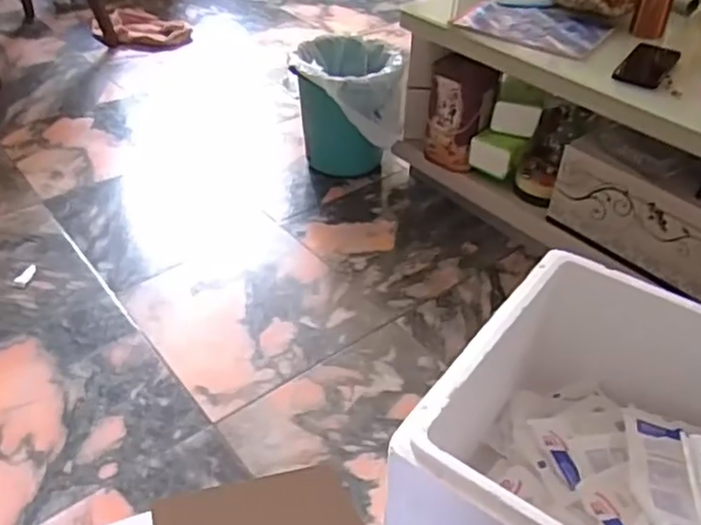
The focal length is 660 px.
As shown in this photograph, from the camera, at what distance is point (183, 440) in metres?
1.041

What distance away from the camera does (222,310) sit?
1.261 metres

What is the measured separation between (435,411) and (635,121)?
0.690 m

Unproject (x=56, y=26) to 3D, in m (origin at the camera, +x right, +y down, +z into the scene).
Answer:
(-0.993, -0.797, 2.222)

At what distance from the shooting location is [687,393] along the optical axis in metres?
0.902

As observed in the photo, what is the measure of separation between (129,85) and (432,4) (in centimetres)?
106.9

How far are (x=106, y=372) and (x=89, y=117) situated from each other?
0.937m

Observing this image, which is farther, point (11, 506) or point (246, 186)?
point (246, 186)

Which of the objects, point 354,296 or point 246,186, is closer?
point 354,296

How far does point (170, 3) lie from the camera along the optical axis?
7.888 ft

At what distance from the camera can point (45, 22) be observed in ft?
7.441

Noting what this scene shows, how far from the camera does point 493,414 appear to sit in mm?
933

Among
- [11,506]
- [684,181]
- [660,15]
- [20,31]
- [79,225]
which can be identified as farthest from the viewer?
[20,31]

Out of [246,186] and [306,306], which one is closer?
[306,306]

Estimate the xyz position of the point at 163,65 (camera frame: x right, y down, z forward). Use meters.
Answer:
(-0.601, -0.632, 2.109)

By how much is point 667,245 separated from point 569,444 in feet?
1.430

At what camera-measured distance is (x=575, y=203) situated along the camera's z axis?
3.984ft

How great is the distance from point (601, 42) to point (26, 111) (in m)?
1.467

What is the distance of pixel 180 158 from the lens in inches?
86.95

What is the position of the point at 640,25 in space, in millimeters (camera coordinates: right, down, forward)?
(544, -445, 1231)

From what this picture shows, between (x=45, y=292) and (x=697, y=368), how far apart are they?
114.2cm

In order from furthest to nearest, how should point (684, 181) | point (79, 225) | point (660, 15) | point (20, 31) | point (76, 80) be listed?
1. point (20, 31)
2. point (76, 80)
3. point (79, 225)
4. point (660, 15)
5. point (684, 181)

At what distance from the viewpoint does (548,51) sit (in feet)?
3.931
